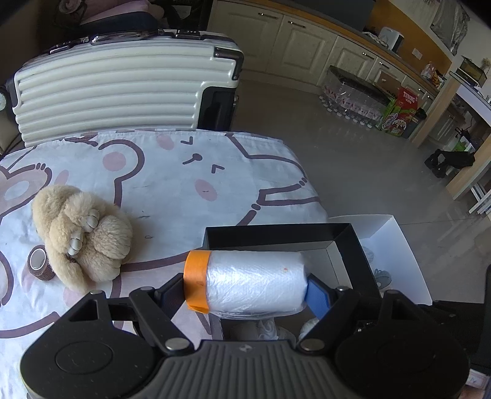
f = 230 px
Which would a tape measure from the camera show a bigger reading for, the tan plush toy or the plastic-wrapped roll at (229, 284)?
the tan plush toy
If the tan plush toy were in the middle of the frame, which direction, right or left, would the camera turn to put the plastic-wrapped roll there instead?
right
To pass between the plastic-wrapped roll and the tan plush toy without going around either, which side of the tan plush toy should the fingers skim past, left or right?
right
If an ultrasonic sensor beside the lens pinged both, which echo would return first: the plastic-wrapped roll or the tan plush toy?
the plastic-wrapped roll
